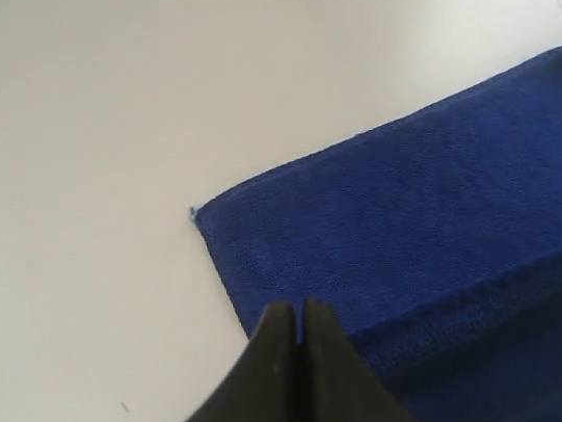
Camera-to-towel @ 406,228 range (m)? 0.287
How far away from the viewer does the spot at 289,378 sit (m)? 0.088
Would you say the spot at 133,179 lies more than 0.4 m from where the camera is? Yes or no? No
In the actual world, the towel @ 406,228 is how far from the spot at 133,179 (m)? 0.168
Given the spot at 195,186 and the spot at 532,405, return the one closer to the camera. spot at 532,405
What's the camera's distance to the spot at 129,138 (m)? 0.329
